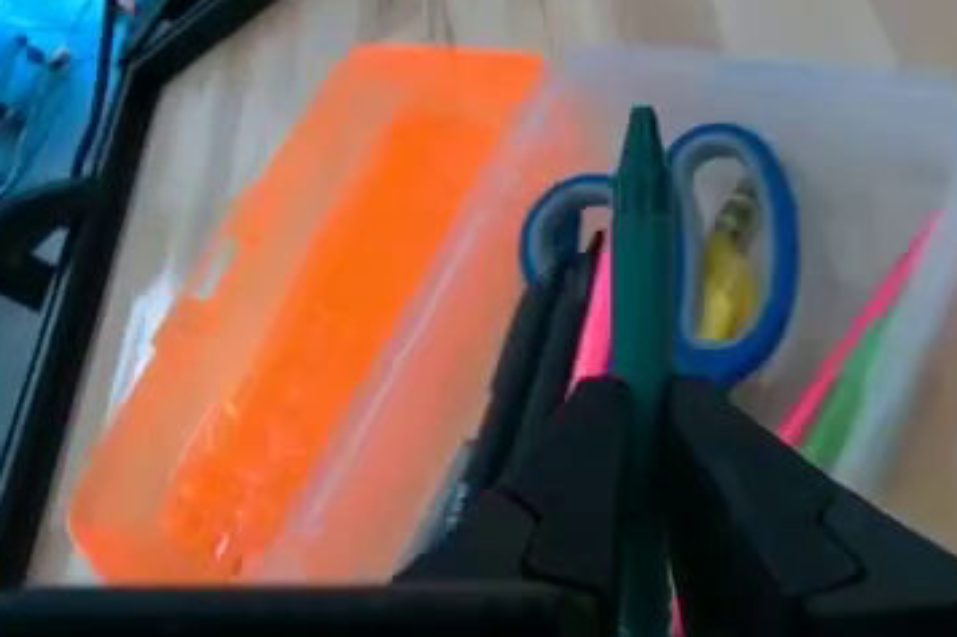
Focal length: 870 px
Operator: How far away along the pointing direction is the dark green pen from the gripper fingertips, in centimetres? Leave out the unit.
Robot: 1.4
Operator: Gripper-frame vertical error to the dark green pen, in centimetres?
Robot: up: 2.6
